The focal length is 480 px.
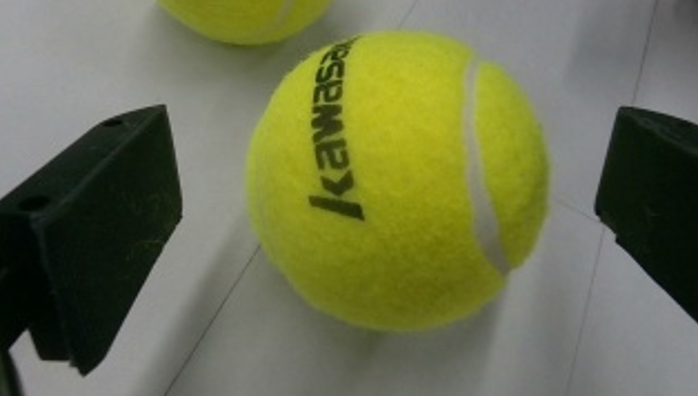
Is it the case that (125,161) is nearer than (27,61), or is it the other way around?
(125,161)

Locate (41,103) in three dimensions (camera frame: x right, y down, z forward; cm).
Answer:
(-9.0, -2.8, 13.9)

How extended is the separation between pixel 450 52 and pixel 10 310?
80 millimetres

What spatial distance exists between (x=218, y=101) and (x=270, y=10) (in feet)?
0.120

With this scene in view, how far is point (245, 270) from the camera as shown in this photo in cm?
12.9

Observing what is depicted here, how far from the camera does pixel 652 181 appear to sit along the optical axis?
0.080 metres

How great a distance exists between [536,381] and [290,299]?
70 mm

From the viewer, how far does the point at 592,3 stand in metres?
0.206

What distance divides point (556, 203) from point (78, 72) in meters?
0.157

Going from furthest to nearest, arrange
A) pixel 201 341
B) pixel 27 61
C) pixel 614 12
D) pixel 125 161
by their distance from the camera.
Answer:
pixel 614 12 → pixel 27 61 → pixel 201 341 → pixel 125 161

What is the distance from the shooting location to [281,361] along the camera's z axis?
12.1cm

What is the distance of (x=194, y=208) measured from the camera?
0.440 ft

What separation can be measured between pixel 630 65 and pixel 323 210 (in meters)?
0.173

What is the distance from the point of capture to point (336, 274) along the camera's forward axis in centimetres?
8.6

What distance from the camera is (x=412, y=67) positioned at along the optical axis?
0.085 m

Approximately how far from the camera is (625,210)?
0.283 ft

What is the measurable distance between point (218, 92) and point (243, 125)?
1.5 cm

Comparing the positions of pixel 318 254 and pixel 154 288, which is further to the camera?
pixel 154 288

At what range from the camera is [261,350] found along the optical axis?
12.2cm

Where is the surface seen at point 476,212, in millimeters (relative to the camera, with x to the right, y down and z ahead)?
(22, 2, 81)

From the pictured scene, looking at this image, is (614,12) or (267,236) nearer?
(267,236)

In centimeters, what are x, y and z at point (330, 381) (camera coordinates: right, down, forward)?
(-0.5, 4.5, 12.2)

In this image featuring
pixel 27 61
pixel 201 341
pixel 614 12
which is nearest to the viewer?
pixel 201 341
